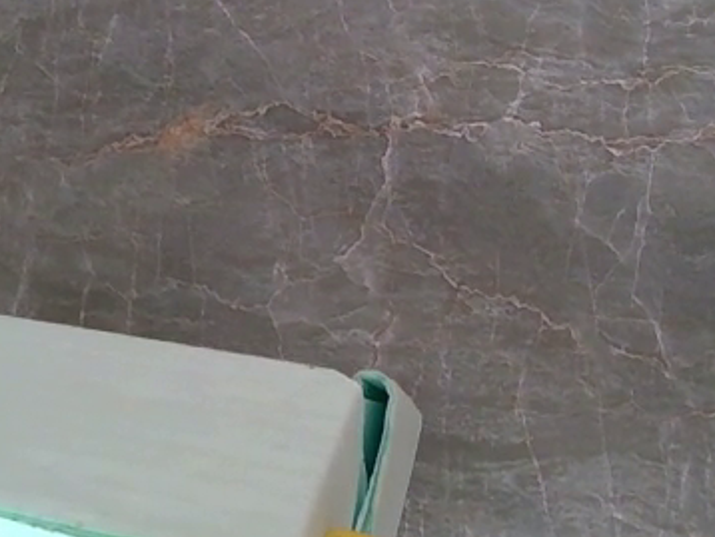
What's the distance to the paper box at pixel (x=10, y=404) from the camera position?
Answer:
9.7cm
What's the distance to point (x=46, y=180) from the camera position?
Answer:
23.3cm
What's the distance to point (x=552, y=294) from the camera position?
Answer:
20.9cm
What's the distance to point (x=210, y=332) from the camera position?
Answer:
21.8cm
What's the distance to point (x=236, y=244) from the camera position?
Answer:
22.2cm
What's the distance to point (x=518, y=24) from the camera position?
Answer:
22.6cm
